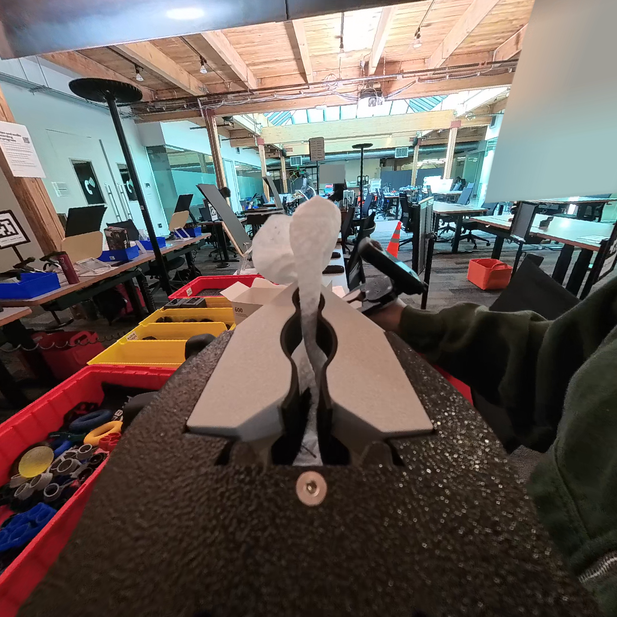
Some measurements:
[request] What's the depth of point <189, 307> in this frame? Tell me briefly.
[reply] Looks like 0.937 m.
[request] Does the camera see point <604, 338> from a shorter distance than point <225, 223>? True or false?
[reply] true
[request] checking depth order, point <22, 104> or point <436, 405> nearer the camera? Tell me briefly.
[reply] The closer one is point <436, 405>.
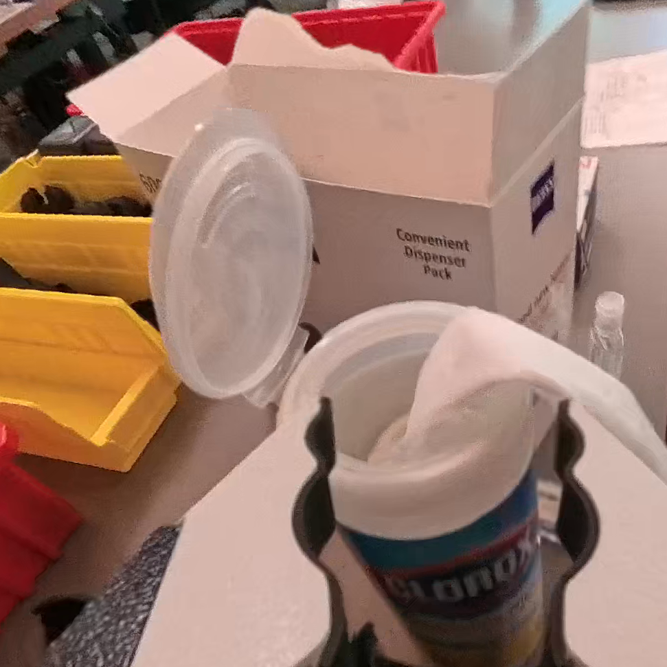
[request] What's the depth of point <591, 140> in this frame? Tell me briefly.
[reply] Looks like 0.665 m.
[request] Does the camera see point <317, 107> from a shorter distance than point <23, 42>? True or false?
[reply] true
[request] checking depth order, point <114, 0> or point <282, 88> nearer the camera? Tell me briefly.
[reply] The closer one is point <282, 88>.
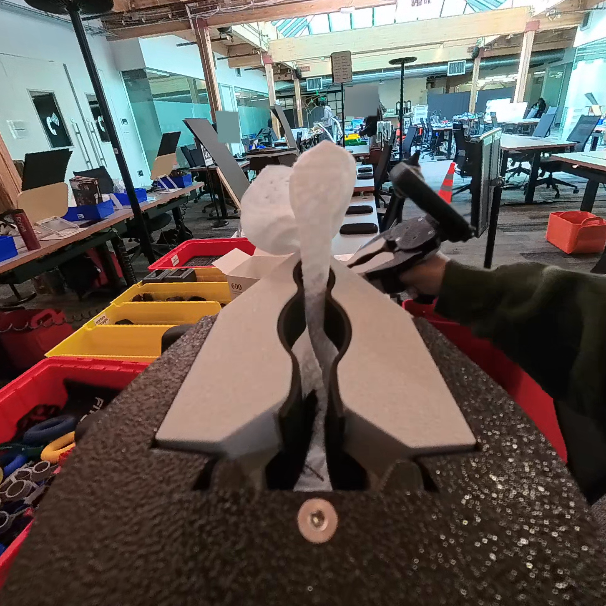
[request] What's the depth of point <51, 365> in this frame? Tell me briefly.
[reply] Looks like 0.656 m.
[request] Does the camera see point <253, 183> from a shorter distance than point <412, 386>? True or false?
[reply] false
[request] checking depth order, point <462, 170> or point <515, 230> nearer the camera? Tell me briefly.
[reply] The closer one is point <515, 230>.
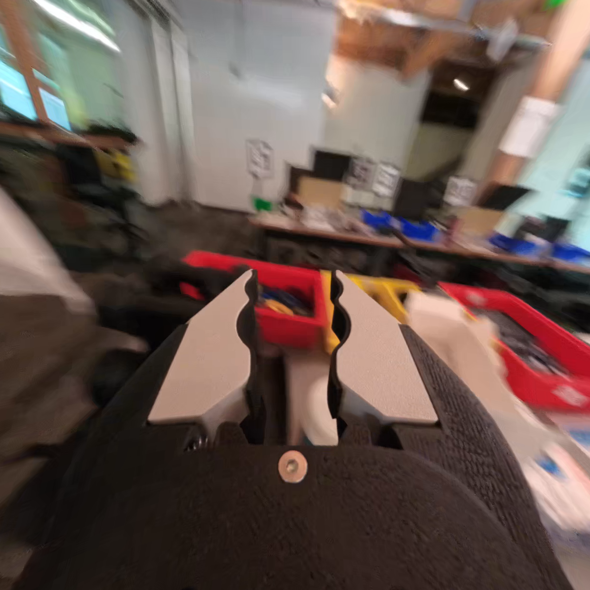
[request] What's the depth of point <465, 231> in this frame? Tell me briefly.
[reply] Looks like 2.039 m.
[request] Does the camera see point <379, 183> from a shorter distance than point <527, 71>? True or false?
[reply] true
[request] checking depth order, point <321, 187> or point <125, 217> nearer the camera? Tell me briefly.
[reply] The closer one is point <321, 187>.
